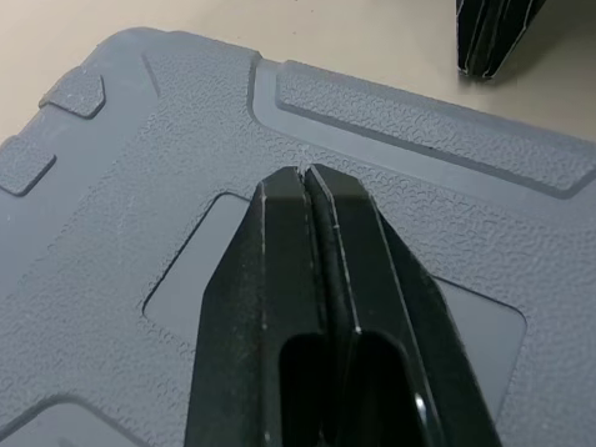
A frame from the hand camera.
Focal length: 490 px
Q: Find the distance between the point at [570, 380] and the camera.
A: 8.0 cm
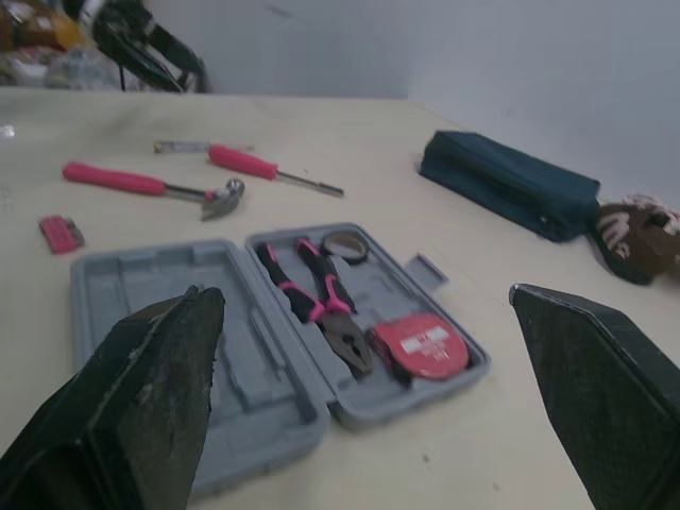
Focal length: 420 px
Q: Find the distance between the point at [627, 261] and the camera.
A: 45.9 cm
